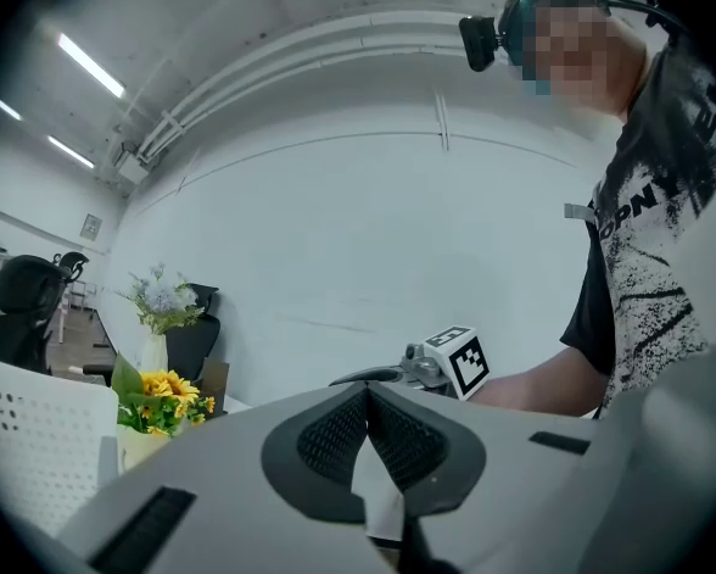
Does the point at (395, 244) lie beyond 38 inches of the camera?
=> No.
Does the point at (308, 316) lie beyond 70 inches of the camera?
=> No.
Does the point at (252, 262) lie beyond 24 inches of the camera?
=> Yes.
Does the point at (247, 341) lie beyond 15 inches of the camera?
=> Yes.
